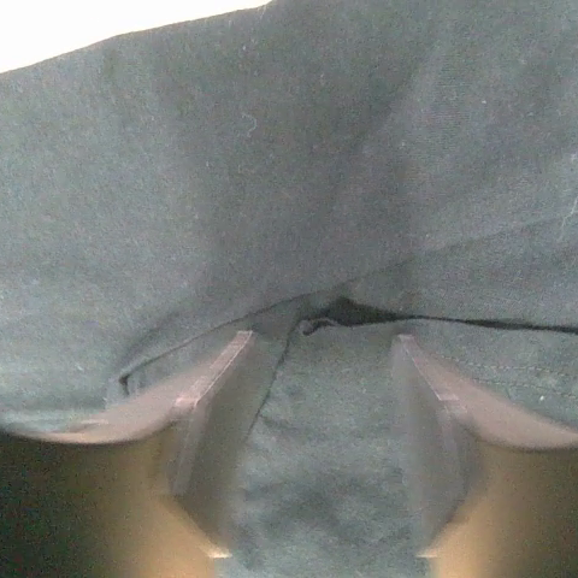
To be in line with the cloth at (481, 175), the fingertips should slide 4.7 cm to the right.
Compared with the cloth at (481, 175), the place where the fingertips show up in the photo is lower.
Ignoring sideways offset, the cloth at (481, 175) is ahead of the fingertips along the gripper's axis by 3.4 cm.
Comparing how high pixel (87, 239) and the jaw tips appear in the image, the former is higher.
